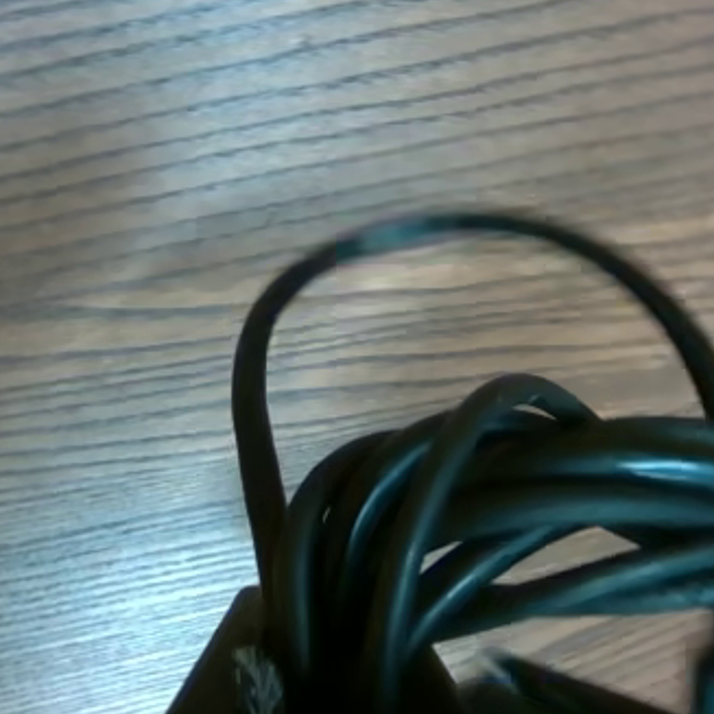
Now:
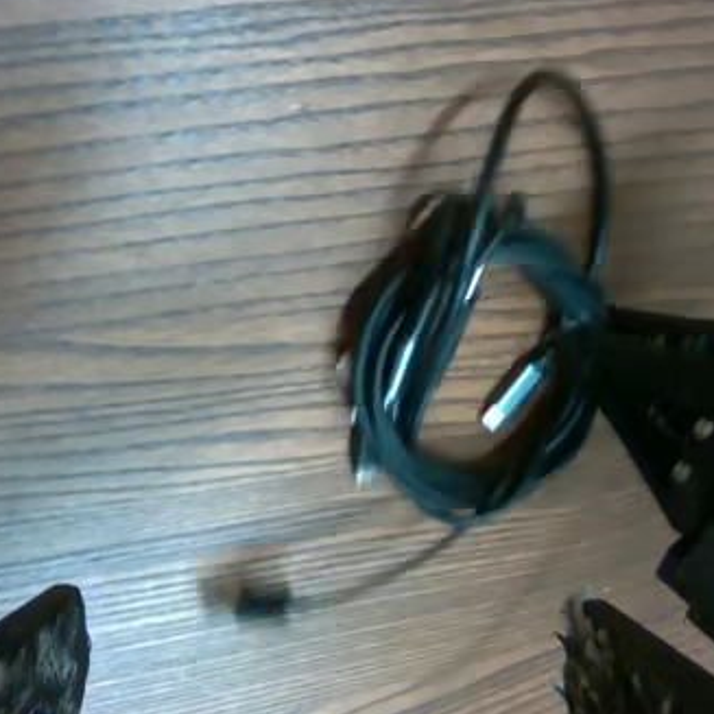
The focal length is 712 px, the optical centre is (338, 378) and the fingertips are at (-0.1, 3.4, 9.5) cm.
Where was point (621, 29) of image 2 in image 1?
out of view
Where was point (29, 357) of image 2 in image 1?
[41, 325]
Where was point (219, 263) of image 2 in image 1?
[226, 215]
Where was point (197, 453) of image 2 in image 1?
[222, 417]
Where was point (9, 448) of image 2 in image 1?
[28, 421]
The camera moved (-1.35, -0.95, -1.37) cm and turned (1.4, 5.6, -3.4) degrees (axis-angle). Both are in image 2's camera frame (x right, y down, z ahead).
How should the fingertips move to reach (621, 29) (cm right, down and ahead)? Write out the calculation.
In image 1: out of view, so can't triangulate
Depth: about 24.3 cm
Right of the camera: about 9.8 cm
Down from the camera: about -12.1 cm
From the fingertips = (right, down, depth) - fingertips = (9.8, -12.1, 24.3) - (-0.1, 3.4, 9.5) = (9.9, -15.5, 14.8) cm
Is that point where the fingertips would close? no
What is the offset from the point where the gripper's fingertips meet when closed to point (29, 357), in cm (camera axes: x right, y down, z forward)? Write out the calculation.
In image 1: (41, 325)
Lens distortion: small
With the camera's turn undone = (41, 325) rotated by (-1.4, -5.6, 3.4) degrees = (-40, 320)
Shift in x = -40 - 29 = -69 px
Pixels from centre = -40 - 338 = -378 px
Depth = (focal length * move right - pixels from centre * move ahead) / shift = (712 * (-1.35) - (-378) * (-1.37)) / (-69) = (-961.2 - 517.86) / (-69) = -1479.06 / (-69) = 21.4 cm
Right of the camera = (x - centre x) * depth / focal length = (29 - 338) * 21.4 / 712 = -9.3 cm
Down from the camera = (y - centre y) * depth / focal length = (357 - 378) * 21.4 / 712 = -0.6 cm
From the fingertips = (right, down, depth) - fingertips = (-9.3, -0.6, 21.4) - (-0.1, 3.4, 9.5) = (-9.2, -4.0, 11.9) cm
Is that point where the fingertips would close? no
